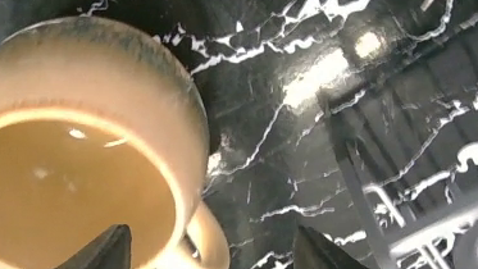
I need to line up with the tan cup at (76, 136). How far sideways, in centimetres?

6.4 cm to the left

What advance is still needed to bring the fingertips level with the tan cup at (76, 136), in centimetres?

Approx. 8.4 cm

